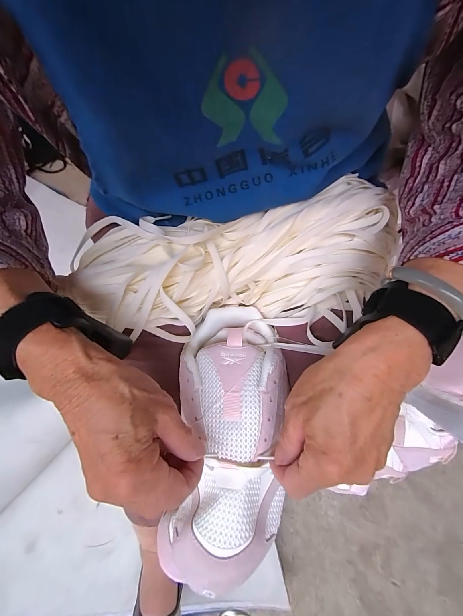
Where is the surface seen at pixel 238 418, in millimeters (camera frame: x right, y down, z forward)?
(6, 99, 229)

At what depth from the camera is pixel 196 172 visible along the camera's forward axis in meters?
0.240

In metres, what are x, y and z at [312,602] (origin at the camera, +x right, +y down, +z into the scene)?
(0.163, 0.597, 0.520)

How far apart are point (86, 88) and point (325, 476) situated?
0.282 m

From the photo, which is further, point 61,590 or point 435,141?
point 61,590

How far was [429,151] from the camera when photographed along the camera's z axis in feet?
0.729

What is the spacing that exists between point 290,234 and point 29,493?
2.543ft

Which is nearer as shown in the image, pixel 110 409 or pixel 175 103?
pixel 110 409

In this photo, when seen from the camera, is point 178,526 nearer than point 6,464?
Yes

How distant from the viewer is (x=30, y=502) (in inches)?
22.45

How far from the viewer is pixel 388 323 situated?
162mm

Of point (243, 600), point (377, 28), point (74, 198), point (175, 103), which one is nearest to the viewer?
point (377, 28)

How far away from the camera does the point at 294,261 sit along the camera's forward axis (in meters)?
0.258

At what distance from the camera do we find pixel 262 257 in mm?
260

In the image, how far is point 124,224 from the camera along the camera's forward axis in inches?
11.34

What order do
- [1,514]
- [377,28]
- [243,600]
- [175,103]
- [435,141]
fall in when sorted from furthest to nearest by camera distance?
[1,514] → [243,600] → [435,141] → [175,103] → [377,28]

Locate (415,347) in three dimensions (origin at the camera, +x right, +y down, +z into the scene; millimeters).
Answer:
(111, 24, 155)

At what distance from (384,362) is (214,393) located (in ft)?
0.478

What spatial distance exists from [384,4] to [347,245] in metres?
0.159

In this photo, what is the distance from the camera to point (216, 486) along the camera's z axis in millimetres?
221

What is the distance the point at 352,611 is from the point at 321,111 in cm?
84.0

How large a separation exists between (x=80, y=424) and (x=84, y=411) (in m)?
0.010

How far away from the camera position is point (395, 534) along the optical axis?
549mm
